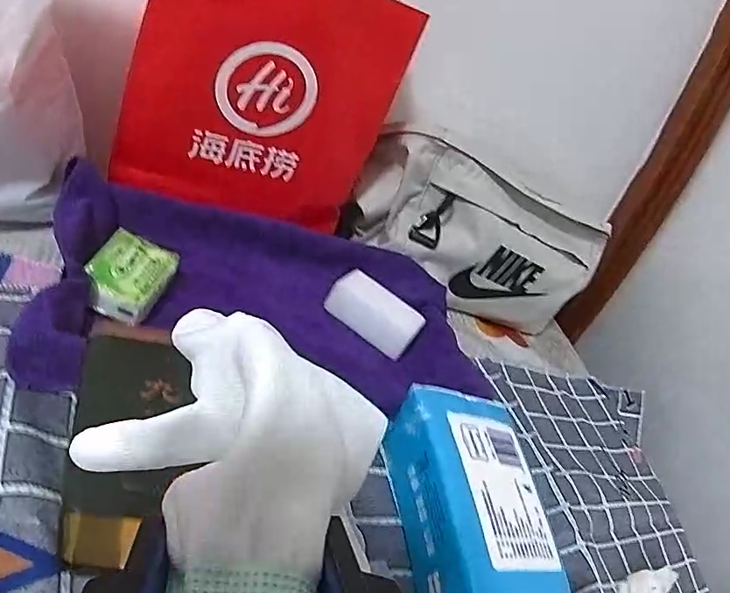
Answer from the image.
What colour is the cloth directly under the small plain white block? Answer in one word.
Purple
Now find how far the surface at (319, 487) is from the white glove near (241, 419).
~23 mm
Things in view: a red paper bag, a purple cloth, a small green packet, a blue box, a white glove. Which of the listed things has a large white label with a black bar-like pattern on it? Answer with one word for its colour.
Blue
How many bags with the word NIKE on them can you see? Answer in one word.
One
